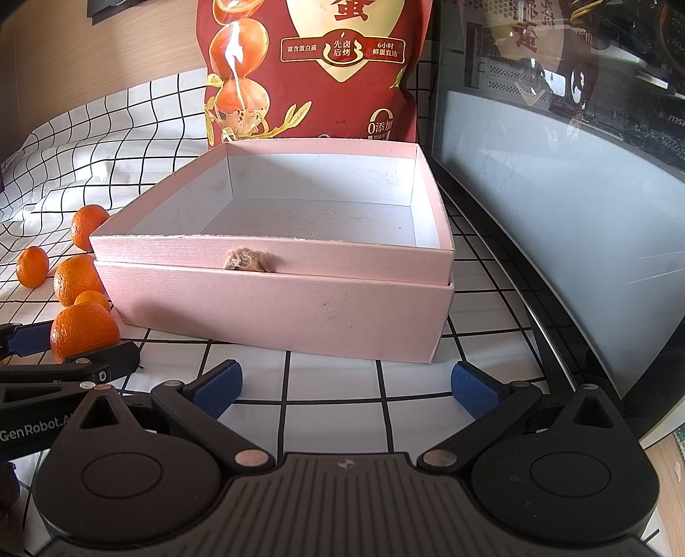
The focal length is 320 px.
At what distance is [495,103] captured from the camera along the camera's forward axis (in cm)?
19.0

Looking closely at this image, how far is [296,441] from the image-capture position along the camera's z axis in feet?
0.422

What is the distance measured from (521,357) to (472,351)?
0.102 feet

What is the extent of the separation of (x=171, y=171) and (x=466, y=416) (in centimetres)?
42.8

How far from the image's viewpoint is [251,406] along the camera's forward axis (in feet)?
0.464

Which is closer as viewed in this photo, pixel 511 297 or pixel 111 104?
pixel 511 297

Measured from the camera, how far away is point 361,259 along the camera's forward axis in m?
0.128

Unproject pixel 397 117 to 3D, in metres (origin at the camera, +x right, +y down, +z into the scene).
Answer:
(0.049, -0.170, 0.280)

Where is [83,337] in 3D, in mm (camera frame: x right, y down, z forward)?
(-139, 25, 124)

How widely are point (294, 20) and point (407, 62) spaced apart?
11.7 cm

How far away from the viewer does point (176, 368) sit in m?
0.157

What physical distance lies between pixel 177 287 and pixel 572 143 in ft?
0.709

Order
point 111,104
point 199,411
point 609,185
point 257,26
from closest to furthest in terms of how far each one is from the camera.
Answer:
point 199,411 → point 609,185 → point 257,26 → point 111,104

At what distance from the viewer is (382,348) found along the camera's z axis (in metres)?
0.157

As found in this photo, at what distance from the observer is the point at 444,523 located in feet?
0.129

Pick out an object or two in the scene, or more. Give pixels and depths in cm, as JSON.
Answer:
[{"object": "box", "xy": [274, 309], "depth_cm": 14.8}]

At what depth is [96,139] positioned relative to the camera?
334 millimetres

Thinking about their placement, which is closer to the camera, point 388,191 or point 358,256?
point 358,256
